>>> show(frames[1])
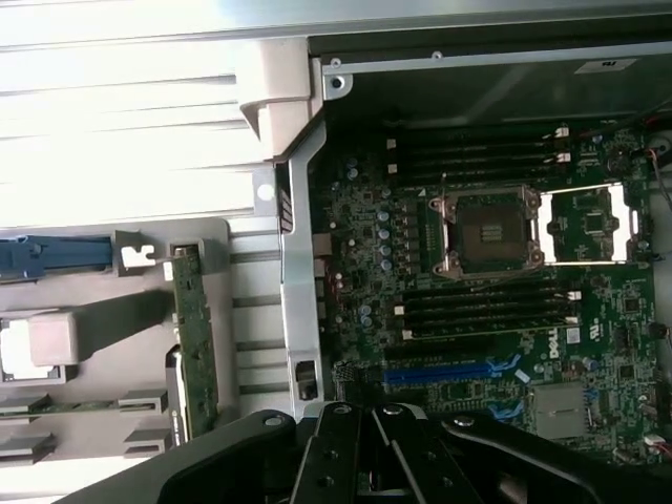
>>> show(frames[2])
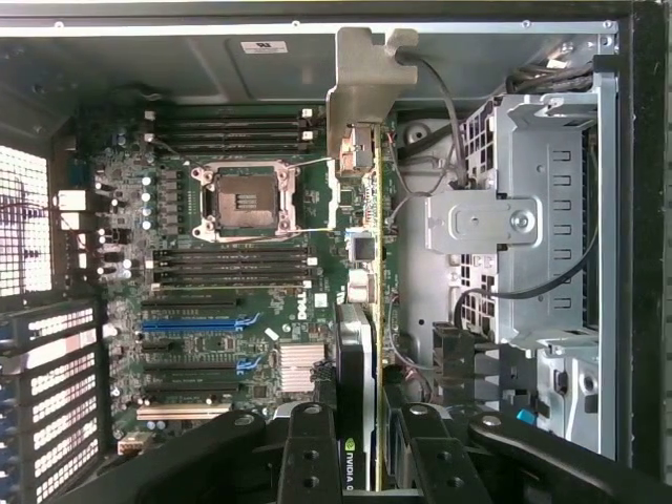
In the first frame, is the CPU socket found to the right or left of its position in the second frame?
right
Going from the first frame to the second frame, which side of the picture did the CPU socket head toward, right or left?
left
